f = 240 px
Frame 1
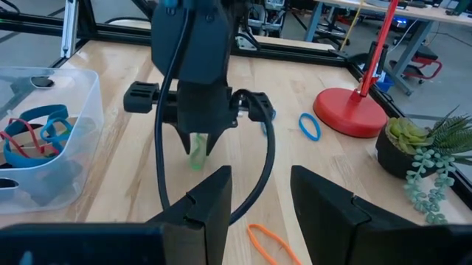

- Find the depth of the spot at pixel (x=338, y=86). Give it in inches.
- approx. 24.0 inches
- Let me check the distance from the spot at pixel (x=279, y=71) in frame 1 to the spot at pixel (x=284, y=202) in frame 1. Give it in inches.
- approx. 15.8 inches
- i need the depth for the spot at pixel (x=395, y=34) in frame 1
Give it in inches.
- approx. 141.2 inches
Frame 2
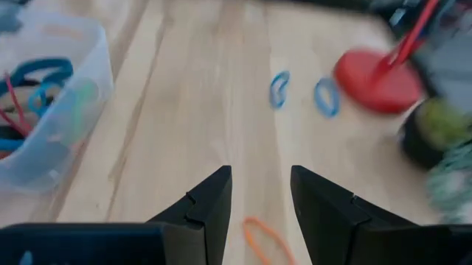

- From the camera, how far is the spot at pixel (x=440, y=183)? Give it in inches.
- approx. 11.7 inches
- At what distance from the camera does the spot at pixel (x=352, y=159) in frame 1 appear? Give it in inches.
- approx. 16.1 inches
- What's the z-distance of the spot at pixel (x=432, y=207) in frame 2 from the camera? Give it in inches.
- approx. 12.1 inches
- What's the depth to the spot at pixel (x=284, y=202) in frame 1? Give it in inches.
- approx. 12.8 inches
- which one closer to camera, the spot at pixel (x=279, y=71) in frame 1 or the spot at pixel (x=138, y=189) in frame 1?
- the spot at pixel (x=138, y=189) in frame 1
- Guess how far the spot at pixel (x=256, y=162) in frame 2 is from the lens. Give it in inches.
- approx. 12.1 inches
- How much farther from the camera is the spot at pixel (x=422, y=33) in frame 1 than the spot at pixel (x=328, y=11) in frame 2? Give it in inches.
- 76.1 inches
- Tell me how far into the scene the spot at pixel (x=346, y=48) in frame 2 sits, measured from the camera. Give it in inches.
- approx. 19.3 inches
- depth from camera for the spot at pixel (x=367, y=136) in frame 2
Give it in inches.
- approx. 14.3 inches
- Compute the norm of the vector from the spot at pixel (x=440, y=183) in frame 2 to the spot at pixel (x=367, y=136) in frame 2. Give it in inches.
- approx. 4.1 inches
